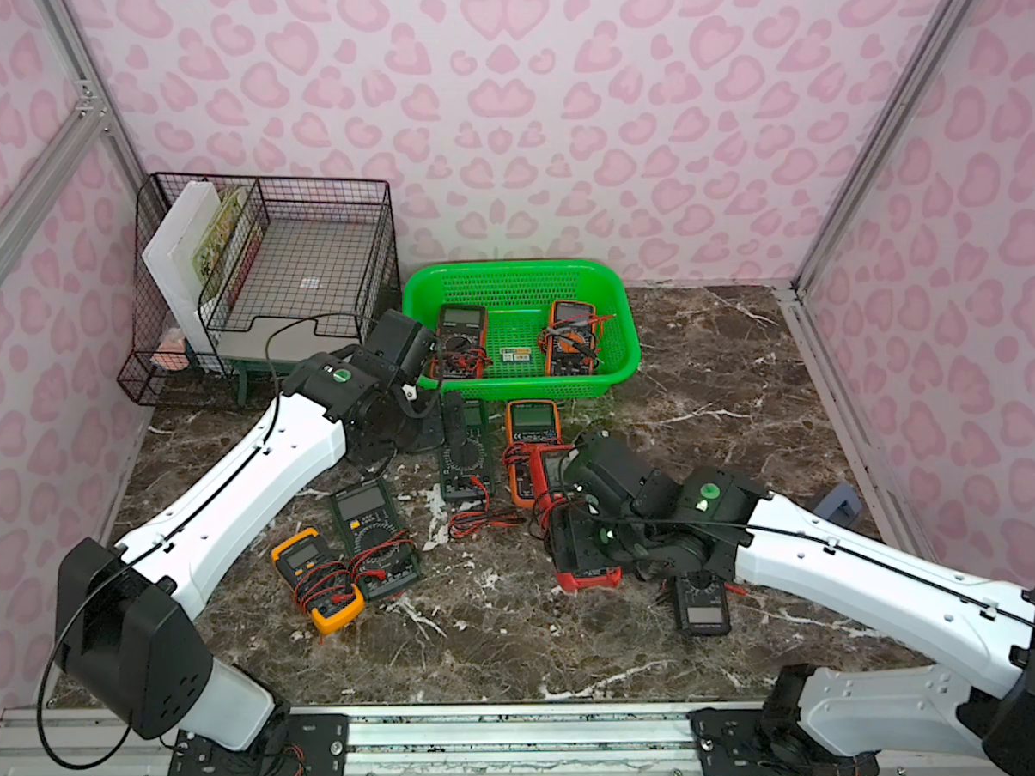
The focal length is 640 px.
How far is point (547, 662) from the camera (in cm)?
81.2
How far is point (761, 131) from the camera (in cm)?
102.6
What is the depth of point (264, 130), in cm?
102.2
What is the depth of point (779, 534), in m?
0.50
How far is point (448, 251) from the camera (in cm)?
121.1
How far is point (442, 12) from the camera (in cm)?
89.3
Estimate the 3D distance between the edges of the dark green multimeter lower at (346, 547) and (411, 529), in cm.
9.2
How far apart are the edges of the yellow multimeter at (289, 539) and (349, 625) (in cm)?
14.6
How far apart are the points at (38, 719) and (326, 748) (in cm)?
44.3
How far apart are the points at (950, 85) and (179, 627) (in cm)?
113.4
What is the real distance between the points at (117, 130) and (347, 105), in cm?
35.5
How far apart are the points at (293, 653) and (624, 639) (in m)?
0.43
